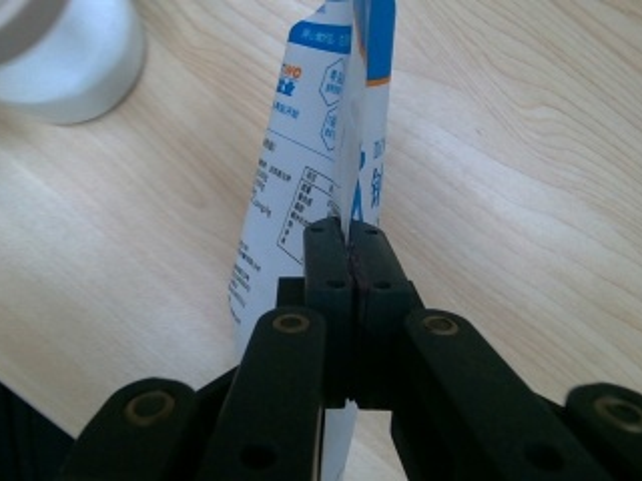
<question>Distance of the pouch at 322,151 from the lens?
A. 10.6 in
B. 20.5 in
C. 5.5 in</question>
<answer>C. 5.5 in</answer>
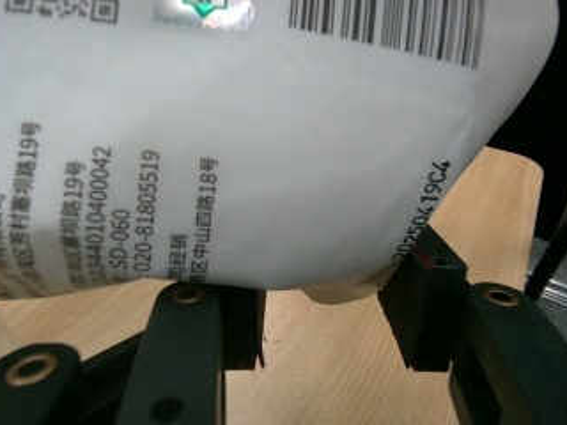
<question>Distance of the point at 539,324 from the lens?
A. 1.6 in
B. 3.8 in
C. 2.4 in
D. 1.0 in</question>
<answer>C. 2.4 in</answer>
